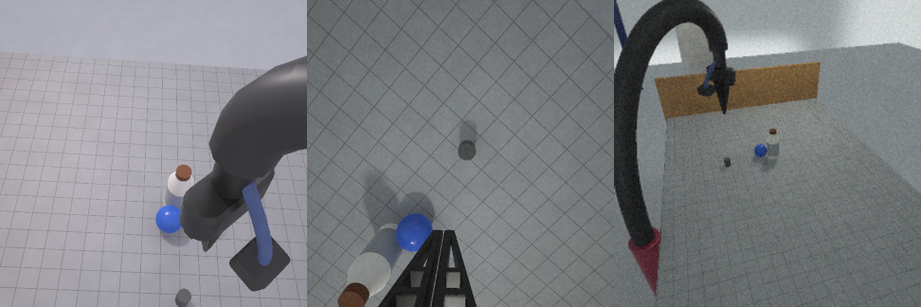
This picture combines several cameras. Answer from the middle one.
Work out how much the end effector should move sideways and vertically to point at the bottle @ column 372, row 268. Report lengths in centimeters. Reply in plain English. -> 10.7 centimetres to the left and 13.9 centimetres down in the tool frame.
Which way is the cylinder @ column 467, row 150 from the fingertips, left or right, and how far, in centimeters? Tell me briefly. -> Close to 1.2 centimetres to the right.
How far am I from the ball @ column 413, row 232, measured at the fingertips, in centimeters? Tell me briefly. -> Distance is 22.8 centimetres.
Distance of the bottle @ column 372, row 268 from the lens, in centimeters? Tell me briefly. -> Around 27.0 centimetres.
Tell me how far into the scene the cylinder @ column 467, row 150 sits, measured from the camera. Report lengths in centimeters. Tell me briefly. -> The camera is 30.6 centimetres from the cylinder @ column 467, row 150.
